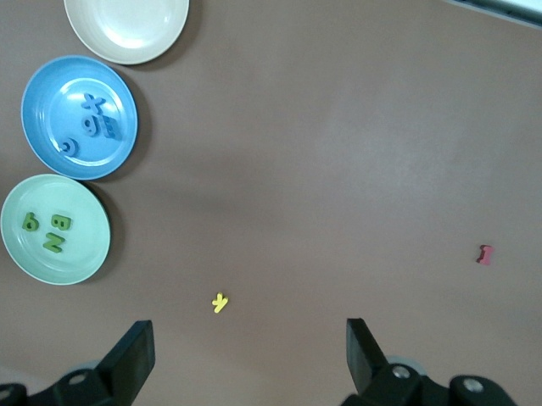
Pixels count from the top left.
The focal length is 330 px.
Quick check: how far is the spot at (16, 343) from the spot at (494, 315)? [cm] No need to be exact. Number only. 89
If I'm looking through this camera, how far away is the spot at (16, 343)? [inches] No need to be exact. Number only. 25
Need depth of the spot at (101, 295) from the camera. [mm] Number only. 610
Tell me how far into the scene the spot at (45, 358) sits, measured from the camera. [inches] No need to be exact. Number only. 25
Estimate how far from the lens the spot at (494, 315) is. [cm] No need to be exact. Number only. 56
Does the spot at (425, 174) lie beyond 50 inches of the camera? no
